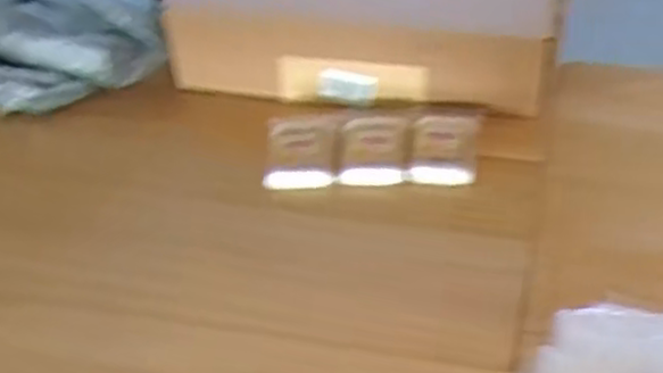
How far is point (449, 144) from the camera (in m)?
0.740
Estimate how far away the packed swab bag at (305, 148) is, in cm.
73.4
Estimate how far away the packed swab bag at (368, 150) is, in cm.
74.7
